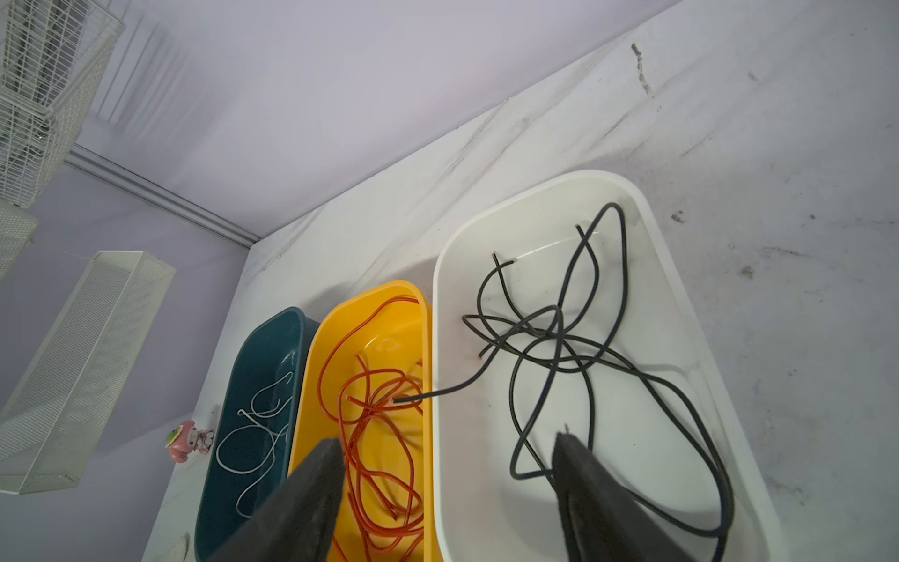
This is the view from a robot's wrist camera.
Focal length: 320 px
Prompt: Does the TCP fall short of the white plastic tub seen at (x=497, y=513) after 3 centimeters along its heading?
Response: Yes

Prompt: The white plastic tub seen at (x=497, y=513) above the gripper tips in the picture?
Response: No.

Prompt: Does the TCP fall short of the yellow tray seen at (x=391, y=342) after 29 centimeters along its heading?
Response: No

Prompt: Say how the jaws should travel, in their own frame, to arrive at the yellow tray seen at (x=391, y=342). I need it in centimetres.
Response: Move the gripper 6 centimeters left, 14 centimeters down and 23 centimeters forward.

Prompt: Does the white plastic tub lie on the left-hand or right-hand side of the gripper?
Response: Right, that's it.

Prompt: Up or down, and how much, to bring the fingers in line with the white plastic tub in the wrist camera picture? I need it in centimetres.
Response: 15 centimeters down.

